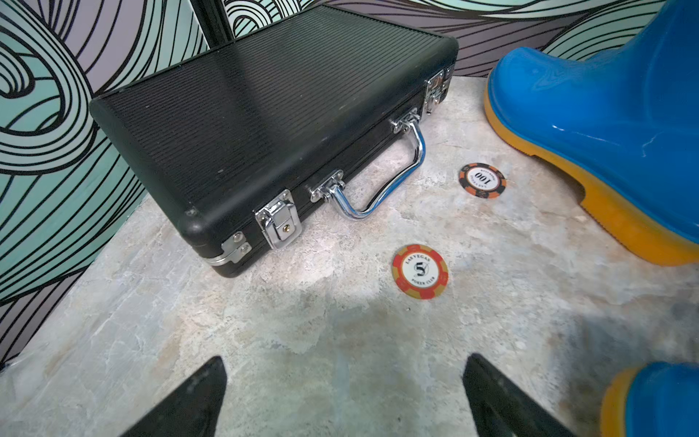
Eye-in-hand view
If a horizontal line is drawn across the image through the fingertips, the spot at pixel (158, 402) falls below it.
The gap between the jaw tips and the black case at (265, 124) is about 16 centimetres.
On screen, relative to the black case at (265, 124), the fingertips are lower.
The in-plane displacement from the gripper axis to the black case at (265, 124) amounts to 6 centimetres left and 7 centimetres up.
